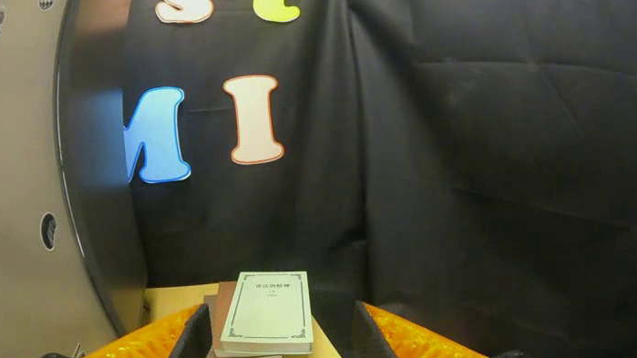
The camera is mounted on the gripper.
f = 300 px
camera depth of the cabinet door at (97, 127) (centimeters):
34.9
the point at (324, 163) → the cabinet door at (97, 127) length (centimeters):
65.6
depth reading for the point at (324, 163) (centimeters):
89.7
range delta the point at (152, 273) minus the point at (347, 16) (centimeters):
-11.2
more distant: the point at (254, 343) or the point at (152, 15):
point at (152, 15)
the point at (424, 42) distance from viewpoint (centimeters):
68.2
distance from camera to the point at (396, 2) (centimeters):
70.9
